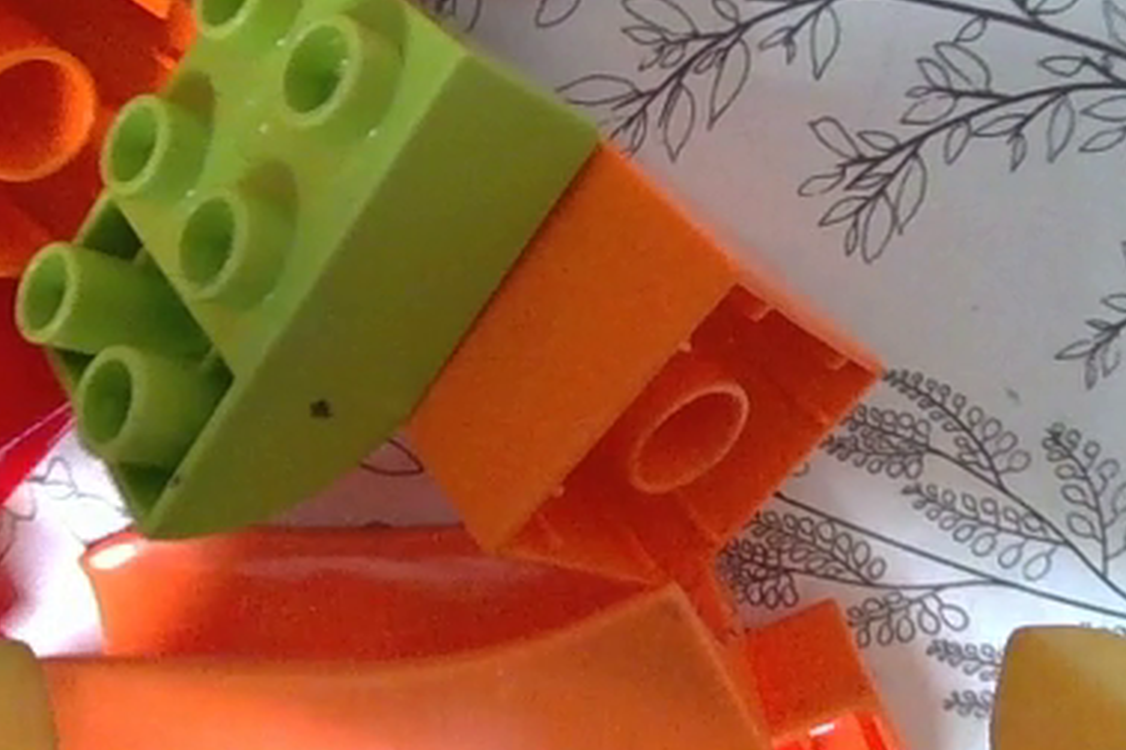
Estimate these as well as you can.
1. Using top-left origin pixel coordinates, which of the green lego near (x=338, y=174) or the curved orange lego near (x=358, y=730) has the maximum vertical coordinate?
the curved orange lego
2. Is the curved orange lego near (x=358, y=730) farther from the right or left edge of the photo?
right
